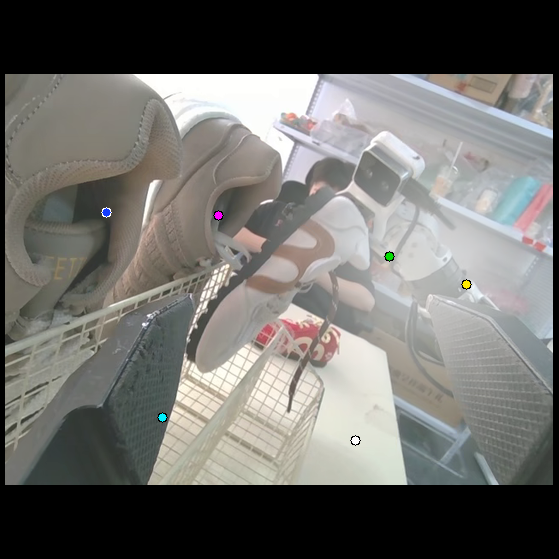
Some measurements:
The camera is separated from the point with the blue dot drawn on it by one hundred fifty-nine millimetres.
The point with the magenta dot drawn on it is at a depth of two hundred sixty-nine millimetres.
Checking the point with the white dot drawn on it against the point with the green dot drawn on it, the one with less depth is the point with the green dot drawn on it.
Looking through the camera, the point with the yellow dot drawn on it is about three hundred eighty-five millimetres away.
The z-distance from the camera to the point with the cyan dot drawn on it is seventy-seven millimetres.
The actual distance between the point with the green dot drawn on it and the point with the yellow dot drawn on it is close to one hundred five millimetres.
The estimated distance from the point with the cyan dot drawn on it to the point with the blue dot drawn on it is one hundred seventeen millimetres.
